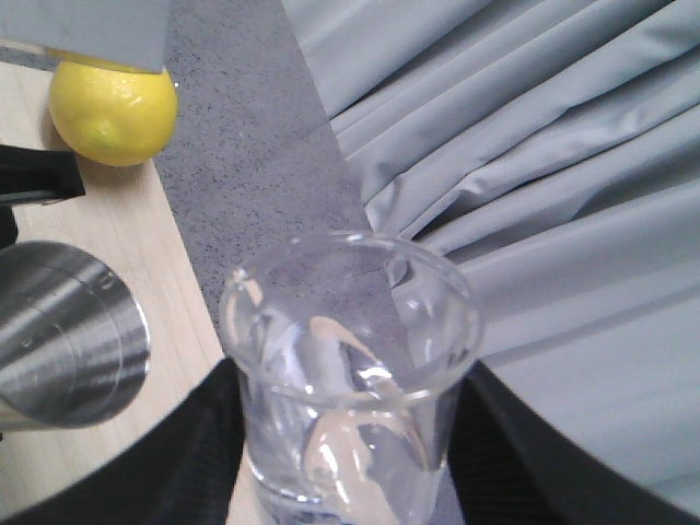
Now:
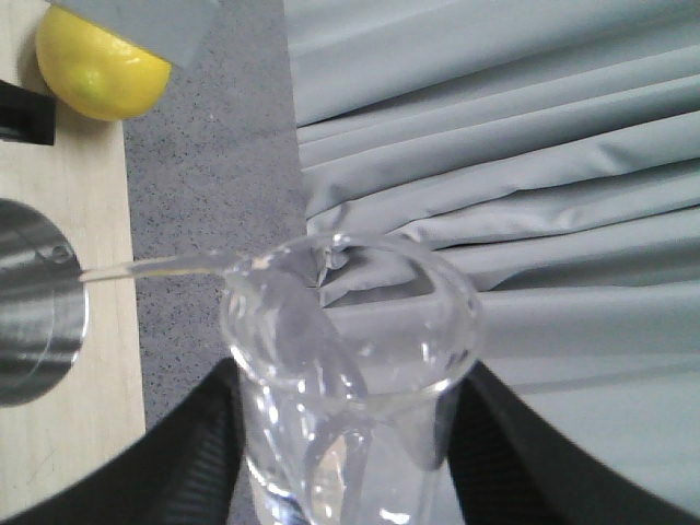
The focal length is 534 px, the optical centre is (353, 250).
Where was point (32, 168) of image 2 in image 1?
[81, 228]
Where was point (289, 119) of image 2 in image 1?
[319, 114]
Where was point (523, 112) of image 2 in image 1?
[552, 25]
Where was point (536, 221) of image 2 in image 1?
[599, 134]
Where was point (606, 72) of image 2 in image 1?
out of view
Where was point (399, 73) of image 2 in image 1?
[413, 31]
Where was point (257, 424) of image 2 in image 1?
moved
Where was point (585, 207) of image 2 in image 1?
[649, 102]
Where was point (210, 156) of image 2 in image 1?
[250, 172]
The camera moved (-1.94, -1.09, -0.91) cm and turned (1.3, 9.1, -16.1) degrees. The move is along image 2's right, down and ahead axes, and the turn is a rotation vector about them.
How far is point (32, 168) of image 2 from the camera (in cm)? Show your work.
Match in image 1: (81, 228)
Lens distortion: small
Without the rotation = (81, 228) rotated by (-1.3, -9.1, 16.1) degrees = (-17, 144)
Parallax in x = -17 - 32 = -49 px
Pixels from centre = -17 - 353 = -370 px
Depth = (focal length × move right - pixels from centre × move ahead) / parallax = (534 × (-1.94) - (-370) × (-0.91)) / (-49) = (-1035.96 - 336.7) / (-49) = -1372.66 / (-49) = 28.0 cm
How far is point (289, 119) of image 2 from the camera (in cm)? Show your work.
Match in image 1: (319, 114)
Lens distortion: small
Without the rotation = (319, 114) rotated by (-1.3, -9.1, 16.1) degrees = (272, 108)
Parallax in x = 272 - 289 = -17 px
Pixels from centre = 272 - 353 = -81 px
Depth = (focal length × move right - pixels from centre × move ahead) / parallax = (534 × (-1.94) - (-81) × (-0.91)) / (-17) = (-1035.96 - 73.71) / (-17) = -1109.67 / (-17) = 65.3 cm
